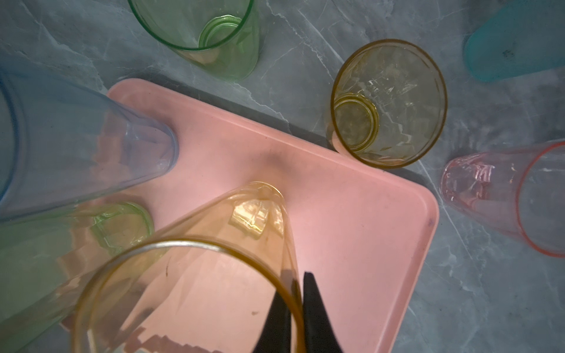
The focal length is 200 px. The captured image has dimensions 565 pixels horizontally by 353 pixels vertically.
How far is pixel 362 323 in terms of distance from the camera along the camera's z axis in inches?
9.56

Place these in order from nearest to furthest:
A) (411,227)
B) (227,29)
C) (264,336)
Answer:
(264,336), (227,29), (411,227)

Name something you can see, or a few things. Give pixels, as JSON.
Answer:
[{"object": "short amber glass", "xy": [388, 103]}, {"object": "pink glass", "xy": [489, 196]}, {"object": "tall amber glass", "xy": [214, 275]}, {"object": "teal glass", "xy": [516, 40]}]

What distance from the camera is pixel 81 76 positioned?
212mm

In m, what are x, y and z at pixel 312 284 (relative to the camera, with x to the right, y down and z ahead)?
(0.007, 0.044, 0.083)

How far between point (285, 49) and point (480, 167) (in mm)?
225

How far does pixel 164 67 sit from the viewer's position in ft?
0.71

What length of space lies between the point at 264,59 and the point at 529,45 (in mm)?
239

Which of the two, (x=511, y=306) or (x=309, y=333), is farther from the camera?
(x=511, y=306)

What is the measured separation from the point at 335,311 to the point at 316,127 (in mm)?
208

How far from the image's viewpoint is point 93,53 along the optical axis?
211mm

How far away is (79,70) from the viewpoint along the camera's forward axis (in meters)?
0.21

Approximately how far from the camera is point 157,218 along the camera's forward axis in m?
0.22

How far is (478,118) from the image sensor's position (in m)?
0.24

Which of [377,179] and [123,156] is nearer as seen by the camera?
[123,156]

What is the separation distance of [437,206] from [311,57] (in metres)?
0.21

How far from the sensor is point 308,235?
232 millimetres

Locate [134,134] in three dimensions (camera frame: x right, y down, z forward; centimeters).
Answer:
(-12.1, -2.6, 14.9)
